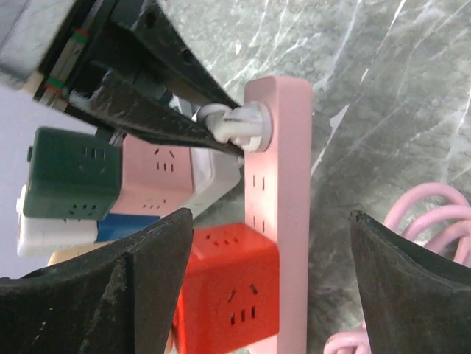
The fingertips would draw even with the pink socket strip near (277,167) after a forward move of 4.1 cm.
